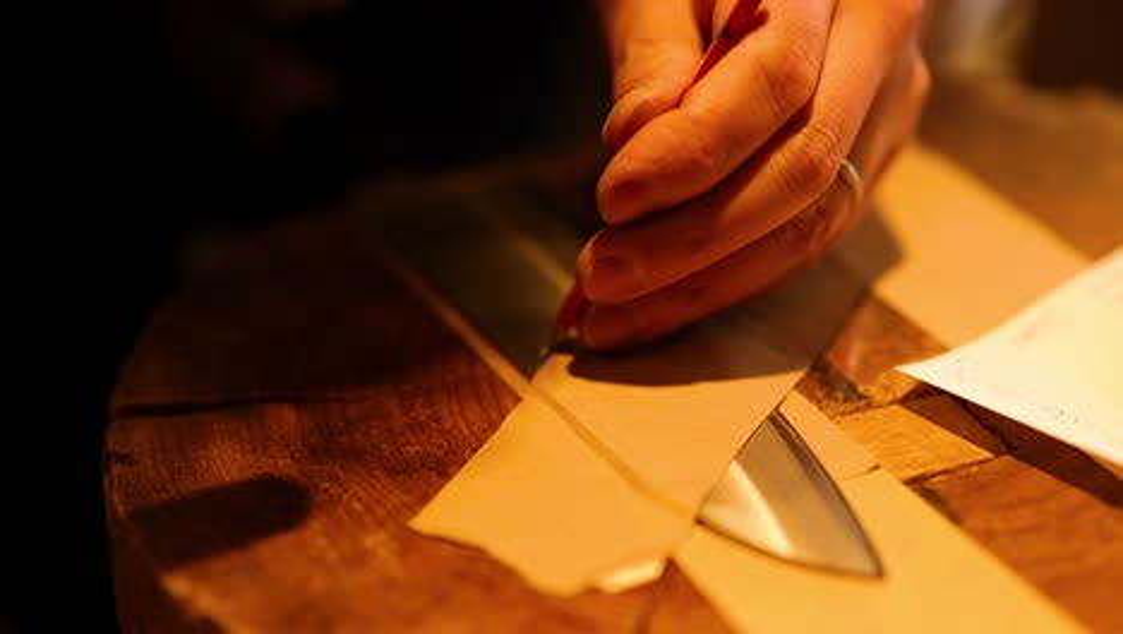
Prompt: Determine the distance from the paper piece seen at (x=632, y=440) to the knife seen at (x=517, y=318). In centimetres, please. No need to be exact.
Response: 8 cm

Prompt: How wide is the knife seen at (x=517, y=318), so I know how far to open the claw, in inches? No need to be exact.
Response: 2 in

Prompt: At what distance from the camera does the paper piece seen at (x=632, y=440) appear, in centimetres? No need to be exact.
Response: 41 cm

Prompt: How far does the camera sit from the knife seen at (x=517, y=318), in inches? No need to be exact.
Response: 19 in

